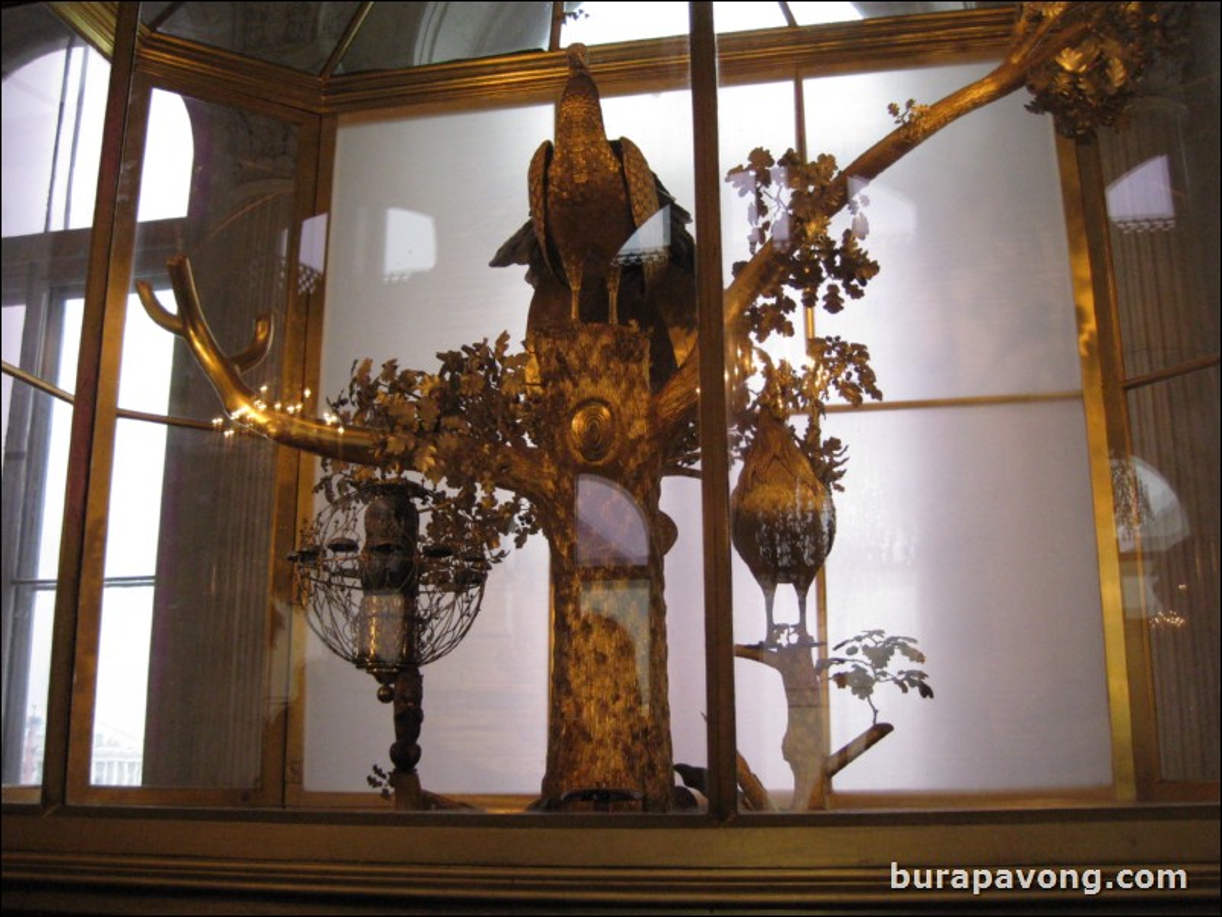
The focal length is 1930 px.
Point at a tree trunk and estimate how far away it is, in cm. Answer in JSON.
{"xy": [602, 571], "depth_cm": 483.8}
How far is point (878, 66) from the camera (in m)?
5.117
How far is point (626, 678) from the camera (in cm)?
476.8
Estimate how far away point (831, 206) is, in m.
4.901
